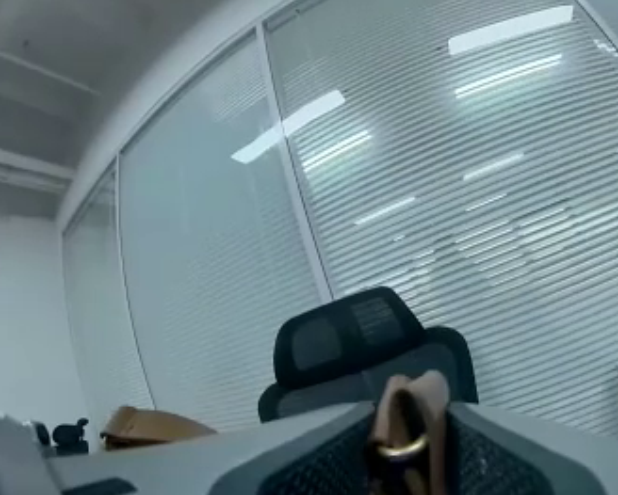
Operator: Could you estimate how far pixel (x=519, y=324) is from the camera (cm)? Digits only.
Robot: 52.1
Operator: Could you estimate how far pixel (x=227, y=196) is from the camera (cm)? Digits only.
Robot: 105.2
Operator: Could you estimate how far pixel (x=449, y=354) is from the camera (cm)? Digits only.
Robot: 57.0
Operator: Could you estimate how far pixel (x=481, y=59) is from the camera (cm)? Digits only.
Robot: 63.0
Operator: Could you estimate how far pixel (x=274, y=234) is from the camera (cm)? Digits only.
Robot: 91.9
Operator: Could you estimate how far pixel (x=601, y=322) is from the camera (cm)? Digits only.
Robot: 40.9
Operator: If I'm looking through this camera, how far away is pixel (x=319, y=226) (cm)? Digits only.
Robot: 83.3
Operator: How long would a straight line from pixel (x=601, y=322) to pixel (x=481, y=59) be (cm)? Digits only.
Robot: 79.9
